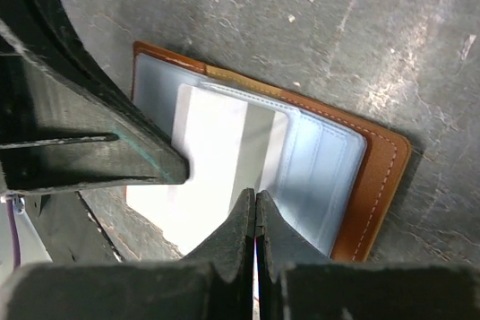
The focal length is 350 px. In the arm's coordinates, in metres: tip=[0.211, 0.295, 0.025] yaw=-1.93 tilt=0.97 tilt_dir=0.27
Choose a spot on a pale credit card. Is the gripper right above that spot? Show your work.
Pale credit card: pixel (211, 146)
Where the gripper would land: (275, 191)
Error right in the image ≈ -0.027 m
Error up in the image ≈ 0.020 m
Image right, in the arm's axes = (cos(yaw), sin(yaw)) = (cos(-1.93), sin(-1.93)) = (-0.352, -0.936)
Image up, in the arm's axes = (-sin(yaw), cos(yaw)) = (0.936, -0.352)
Move = error right × image right + error up × image up = -0.027 × (-0.352, -0.936) + 0.020 × (0.936, -0.352) = (0.028, 0.018) m
Target = tip + move = (0.211, 0.295) + (0.028, 0.018) = (0.239, 0.313) m
Length of the move = √(0.028² + 0.018²) = 0.033 m
Lined up (within 0.02 m)? 0.033 ≥ 0.02, so no
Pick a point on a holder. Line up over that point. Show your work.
Holder: pixel (320, 168)
Where the gripper would land: (275, 191)
Error right in the image ≈ 0.026 m
Error up in the image ≈ 0.014 m
Image right, in the arm's axes = (cos(yaw), sin(yaw)) = (cos(-1.93), sin(-1.93)) = (-0.352, -0.936)
Image up, in the arm's axes = (-sin(yaw), cos(yaw)) = (0.936, -0.352)
Move = error right × image right + error up × image up = 0.026 × (-0.352, -0.936) + 0.014 × (0.936, -0.352) = (0.004, -0.029) m
Target = tip + move = (0.211, 0.295) + (0.004, -0.029) = (0.215, 0.266) m
Length of the move = √(0.004² + (-0.029)²) = 0.029 m
Lined up before the move (within 0.02 m)? 0.029 ≥ 0.02, so no
